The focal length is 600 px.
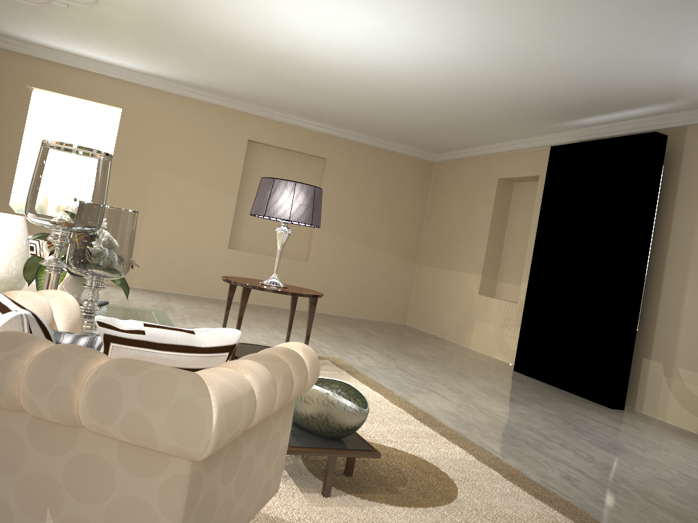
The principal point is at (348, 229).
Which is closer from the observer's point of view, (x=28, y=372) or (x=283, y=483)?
(x=28, y=372)

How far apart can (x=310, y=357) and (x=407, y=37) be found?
10.7ft

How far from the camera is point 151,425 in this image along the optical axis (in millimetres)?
946

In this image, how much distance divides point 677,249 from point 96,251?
415 cm

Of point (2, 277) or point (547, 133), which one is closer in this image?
point (2, 277)

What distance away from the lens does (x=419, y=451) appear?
2.60 metres

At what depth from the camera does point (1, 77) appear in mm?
6247

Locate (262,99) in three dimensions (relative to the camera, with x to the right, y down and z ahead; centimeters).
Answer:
(-98, -149, 689)

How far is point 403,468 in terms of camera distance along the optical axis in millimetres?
2346

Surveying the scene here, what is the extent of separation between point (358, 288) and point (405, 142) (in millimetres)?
1999

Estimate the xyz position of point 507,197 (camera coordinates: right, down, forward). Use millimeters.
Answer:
(1812, -367, 6902)

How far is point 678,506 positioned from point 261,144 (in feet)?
19.5

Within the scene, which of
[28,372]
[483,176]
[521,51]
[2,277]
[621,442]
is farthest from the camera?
[483,176]

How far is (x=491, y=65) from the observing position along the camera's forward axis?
4489mm

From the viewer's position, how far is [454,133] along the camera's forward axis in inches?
270

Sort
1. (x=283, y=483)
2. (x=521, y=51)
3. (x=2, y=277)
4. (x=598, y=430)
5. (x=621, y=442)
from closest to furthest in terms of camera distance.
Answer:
(x=283, y=483) < (x=2, y=277) < (x=621, y=442) < (x=598, y=430) < (x=521, y=51)

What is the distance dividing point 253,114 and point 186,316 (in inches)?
114

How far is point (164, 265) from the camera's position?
692 cm

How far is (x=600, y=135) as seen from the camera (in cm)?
546

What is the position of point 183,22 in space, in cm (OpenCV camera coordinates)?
(-131, -164, 477)

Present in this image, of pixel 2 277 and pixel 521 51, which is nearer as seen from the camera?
pixel 2 277

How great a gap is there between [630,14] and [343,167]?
4715 millimetres

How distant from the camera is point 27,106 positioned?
6.35 m
